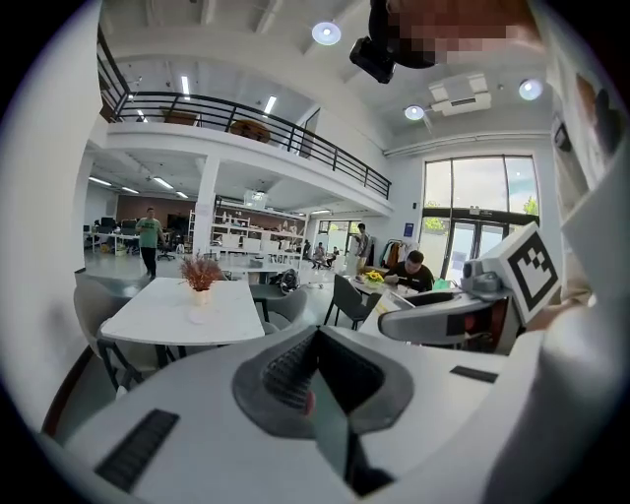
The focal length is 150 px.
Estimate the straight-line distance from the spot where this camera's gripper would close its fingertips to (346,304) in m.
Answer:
1.48

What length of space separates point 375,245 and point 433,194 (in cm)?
244.2

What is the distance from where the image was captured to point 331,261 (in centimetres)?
536.5

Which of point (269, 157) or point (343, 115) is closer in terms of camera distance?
point (269, 157)

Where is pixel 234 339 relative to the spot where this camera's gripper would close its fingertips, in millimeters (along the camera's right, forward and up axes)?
(-308, 358, -275)

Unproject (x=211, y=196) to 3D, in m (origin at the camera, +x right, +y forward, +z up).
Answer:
(-1.723, 2.092, 0.913)

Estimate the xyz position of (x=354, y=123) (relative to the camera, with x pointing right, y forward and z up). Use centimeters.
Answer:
(113.1, 338.2, 364.2)

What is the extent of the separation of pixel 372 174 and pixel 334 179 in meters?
1.78

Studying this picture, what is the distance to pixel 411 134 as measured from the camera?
138.24 inches

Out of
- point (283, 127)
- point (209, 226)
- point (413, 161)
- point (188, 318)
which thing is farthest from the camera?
point (413, 161)

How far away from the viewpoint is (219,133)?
184.3 centimetres

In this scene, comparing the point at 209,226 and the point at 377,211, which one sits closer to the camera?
the point at 209,226

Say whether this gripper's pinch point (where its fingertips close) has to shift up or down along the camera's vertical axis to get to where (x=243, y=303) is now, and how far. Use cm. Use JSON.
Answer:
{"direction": "down", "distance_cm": 23.7}

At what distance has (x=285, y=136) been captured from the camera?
9.001ft

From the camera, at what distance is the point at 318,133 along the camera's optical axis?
308.3 cm

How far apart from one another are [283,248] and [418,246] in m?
3.79

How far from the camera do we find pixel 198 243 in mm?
2101

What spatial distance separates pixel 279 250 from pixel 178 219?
4161 millimetres

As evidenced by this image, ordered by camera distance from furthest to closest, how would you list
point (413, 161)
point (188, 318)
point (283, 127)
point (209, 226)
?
point (413, 161), point (283, 127), point (209, 226), point (188, 318)

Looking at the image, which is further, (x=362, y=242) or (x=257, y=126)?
(x=362, y=242)

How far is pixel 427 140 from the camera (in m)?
3.10

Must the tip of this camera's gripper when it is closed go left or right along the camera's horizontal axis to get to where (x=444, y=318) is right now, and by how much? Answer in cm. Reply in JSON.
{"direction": "right", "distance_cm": 9.1}

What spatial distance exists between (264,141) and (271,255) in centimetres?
244.9

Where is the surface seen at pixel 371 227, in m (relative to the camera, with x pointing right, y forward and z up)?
(1.988, 5.005, 0.826)

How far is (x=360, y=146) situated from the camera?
3773 mm

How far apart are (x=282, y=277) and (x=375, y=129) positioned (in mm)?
5169

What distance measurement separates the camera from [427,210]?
12.174 feet
